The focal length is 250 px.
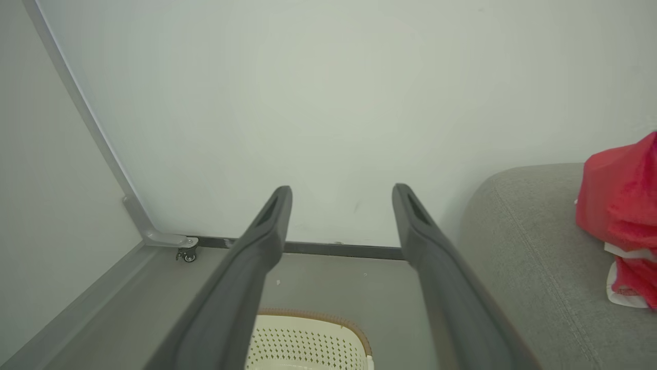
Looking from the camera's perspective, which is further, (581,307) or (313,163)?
(313,163)

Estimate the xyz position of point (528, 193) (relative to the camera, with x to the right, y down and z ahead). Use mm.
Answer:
(302, 17, 379)

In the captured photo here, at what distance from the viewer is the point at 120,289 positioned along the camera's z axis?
0.78 m

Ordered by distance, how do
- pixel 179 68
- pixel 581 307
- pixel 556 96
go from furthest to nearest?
pixel 179 68
pixel 556 96
pixel 581 307

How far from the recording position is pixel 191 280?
782 millimetres

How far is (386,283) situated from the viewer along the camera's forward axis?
0.68 meters

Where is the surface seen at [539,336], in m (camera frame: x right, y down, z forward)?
(0.218, 0.159, 0.252)

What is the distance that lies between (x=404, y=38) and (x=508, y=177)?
1.013 feet

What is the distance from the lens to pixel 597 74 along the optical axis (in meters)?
0.41

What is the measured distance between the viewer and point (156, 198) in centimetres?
83.1

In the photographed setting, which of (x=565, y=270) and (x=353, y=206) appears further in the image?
(x=353, y=206)

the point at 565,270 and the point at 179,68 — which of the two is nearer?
the point at 565,270

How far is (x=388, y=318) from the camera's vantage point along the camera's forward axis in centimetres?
59.0

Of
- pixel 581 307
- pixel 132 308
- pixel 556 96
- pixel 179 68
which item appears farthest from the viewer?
pixel 132 308

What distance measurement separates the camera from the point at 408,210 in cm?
9.3

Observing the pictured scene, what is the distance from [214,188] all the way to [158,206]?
0.27 m

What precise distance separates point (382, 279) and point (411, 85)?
0.49 meters

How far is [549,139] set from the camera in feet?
1.57

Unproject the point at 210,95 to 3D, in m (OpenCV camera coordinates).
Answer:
(-0.286, -0.209, 0.598)

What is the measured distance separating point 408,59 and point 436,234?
472 millimetres

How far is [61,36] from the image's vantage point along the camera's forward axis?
1.939 feet

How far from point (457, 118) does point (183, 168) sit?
0.73m

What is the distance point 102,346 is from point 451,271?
92.0 centimetres
